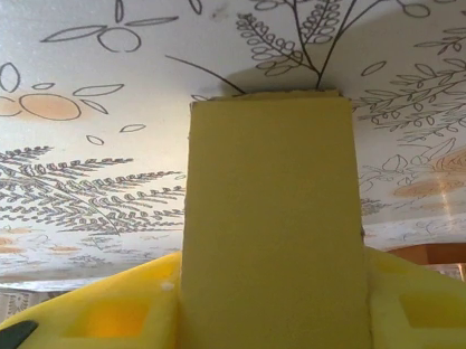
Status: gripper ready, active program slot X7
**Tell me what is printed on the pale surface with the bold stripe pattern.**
It has leaves and branches, not stripes.

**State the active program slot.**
Slot X7

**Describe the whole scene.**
A plain, dull yellow block-like object fills the center of the view, with bright yellow parts on either side at the bottom. Behind it is a pale surface printed with dark line drawings of leaves and branches, with some orange patches.

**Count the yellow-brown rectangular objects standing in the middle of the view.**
There is one.

